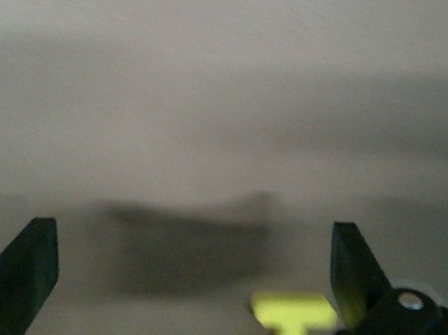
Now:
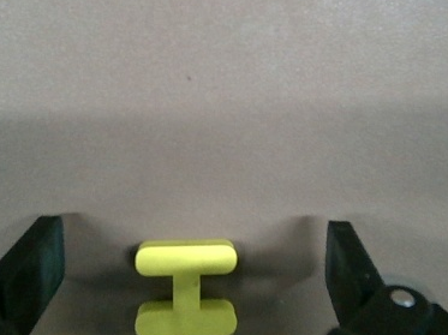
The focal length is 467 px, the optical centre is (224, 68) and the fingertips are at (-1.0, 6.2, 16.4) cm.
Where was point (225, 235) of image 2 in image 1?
[320, 292]
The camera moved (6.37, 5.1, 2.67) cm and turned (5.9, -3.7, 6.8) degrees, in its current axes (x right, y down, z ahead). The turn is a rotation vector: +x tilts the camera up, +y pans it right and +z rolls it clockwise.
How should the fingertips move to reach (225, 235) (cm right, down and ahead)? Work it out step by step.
Match in image 1: (320, 292)
Lens distortion: small
Corrected for the turn = (320, 292) rotated by (-5.9, 3.7, -6.8) degrees = (389, 343)
Shift in x = 389 − 225 = 164 px
Pixels from centre = 389 − 224 = 165 px
Depth = (focal length × move right − pixels from centre × move ahead) / shift = (467 × 6.37 − 165 × 2.67) / 164 = (2974.79 − 440.55) / 164 = 2534.24 / 164 = 15.5 cm
Right of the camera = (x − centre x) × depth / focal length = (225 − 224) × 15.5 / 467 = 0.0 cm
Down from the camera = (y − centre y) × depth / focal length = (235 − 68) × 15.5 / 467 = 5.5 cm
Offset = (right, down, depth) − fingertips = (0.0, 5.5, 15.5) − (-1.0, 6.2, 16.4) = (1.0, -0.7, -0.9) cm
Would closing now pinch that exact spot? yes
